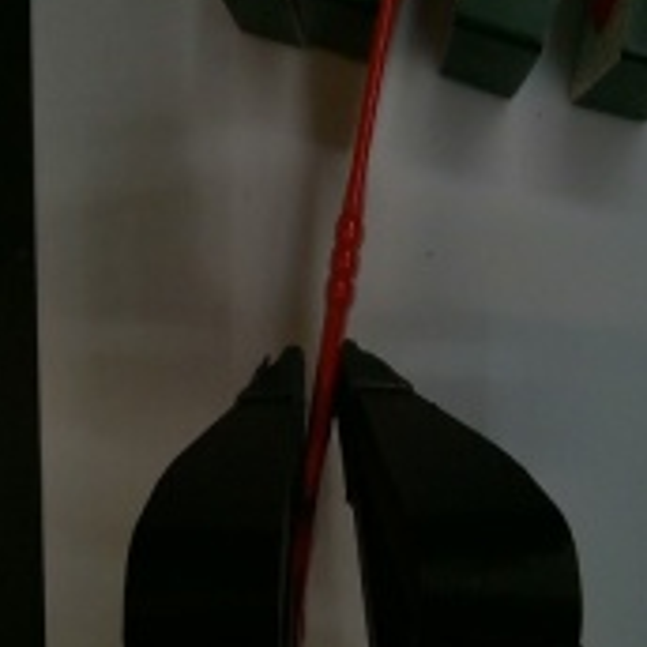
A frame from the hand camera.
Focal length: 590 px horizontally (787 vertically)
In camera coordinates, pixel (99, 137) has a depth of 183mm.
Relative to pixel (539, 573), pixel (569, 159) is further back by 100mm.
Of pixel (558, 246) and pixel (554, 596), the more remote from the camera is pixel (558, 246).
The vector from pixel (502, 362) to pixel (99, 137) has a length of 135mm.
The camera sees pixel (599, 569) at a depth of 177mm.
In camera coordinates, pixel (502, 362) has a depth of 178mm.
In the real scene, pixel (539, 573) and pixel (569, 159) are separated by 123mm, point to point.
